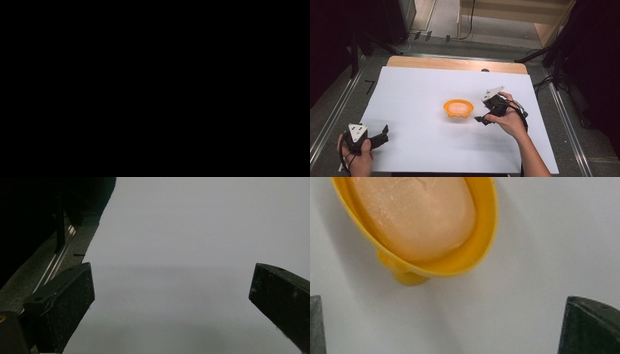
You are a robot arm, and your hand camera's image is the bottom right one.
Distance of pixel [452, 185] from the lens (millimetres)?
roughly 166 millimetres
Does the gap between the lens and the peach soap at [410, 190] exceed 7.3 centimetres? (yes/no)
yes
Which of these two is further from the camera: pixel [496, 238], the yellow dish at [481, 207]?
pixel [496, 238]
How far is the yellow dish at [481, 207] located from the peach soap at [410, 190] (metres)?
roughly 0.040 metres
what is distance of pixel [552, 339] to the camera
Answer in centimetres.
roughly 18.4 centimetres
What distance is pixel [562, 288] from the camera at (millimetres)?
roughly 198 millimetres
